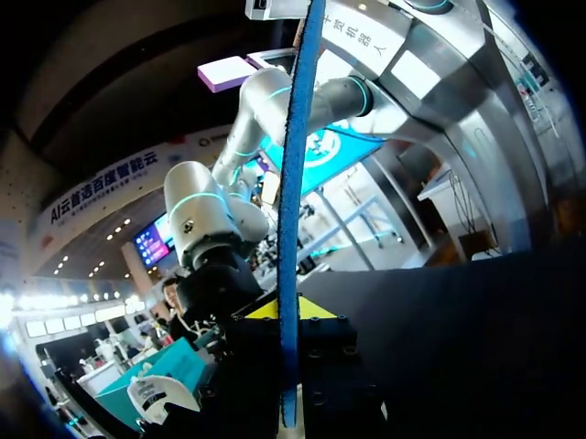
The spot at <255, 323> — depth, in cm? 8
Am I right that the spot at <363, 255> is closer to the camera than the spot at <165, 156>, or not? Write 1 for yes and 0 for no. 1
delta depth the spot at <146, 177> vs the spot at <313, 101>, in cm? 419
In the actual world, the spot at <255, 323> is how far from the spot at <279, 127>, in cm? 35
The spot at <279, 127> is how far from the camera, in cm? 34
